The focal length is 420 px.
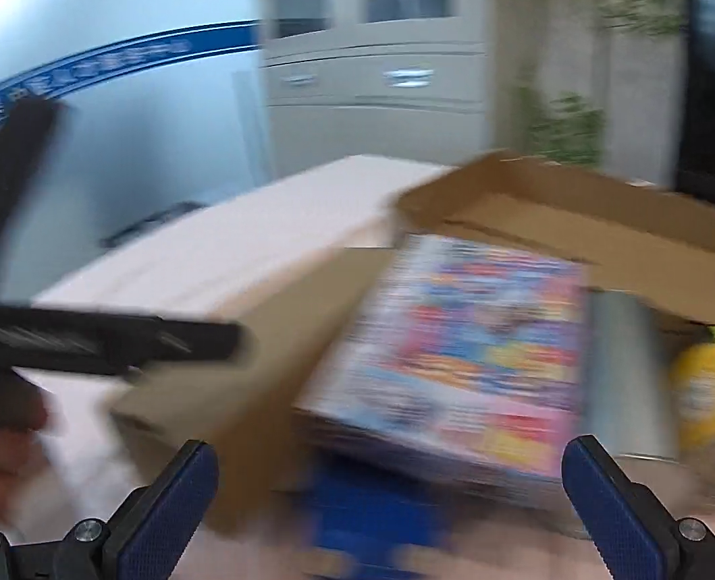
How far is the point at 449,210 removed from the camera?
518mm

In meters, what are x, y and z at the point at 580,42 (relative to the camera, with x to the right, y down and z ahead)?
(0.584, -0.682, 0.851)

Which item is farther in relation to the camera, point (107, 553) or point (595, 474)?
point (595, 474)

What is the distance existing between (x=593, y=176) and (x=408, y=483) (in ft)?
1.559

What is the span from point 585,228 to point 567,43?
75.9cm

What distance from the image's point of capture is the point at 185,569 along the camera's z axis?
0.202m

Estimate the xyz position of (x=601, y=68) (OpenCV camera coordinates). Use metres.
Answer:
(0.634, -0.606, 0.851)

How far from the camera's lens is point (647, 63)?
2.470 ft

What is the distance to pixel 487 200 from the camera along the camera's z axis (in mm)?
565

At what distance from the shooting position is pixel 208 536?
22.3 cm

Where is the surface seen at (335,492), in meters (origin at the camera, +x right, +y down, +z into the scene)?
(-0.013, 0.105, 0.198)

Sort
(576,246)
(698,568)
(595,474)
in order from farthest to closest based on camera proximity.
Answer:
(576,246) → (595,474) → (698,568)

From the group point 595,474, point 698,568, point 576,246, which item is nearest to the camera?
point 698,568

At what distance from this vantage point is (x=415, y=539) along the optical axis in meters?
0.172

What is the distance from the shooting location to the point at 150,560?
6.4 cm

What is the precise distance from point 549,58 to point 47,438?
1.296 meters

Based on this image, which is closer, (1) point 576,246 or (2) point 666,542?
(2) point 666,542

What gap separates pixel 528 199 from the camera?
1.845 ft

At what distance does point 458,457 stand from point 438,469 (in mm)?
16

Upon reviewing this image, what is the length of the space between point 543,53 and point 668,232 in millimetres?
779

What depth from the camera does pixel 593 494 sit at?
7.9 centimetres

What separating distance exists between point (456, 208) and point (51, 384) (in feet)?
1.732

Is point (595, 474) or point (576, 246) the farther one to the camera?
point (576, 246)
